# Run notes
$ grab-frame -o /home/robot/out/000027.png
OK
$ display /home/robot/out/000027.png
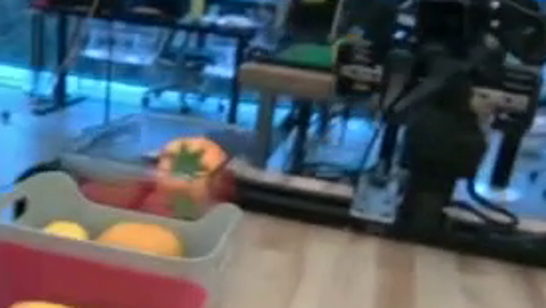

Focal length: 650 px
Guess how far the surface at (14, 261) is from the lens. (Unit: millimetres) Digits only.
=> 457
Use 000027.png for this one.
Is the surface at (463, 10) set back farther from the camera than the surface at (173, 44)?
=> No
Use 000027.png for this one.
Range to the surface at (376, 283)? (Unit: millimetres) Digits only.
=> 646
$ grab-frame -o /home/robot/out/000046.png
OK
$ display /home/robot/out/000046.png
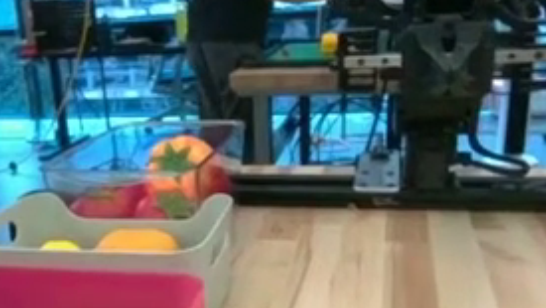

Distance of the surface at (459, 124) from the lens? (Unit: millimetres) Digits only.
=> 718
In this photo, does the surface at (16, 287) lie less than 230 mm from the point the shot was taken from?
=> No
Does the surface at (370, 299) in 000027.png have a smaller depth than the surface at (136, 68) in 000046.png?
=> Yes
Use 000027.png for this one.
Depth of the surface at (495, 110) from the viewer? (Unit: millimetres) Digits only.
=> 580
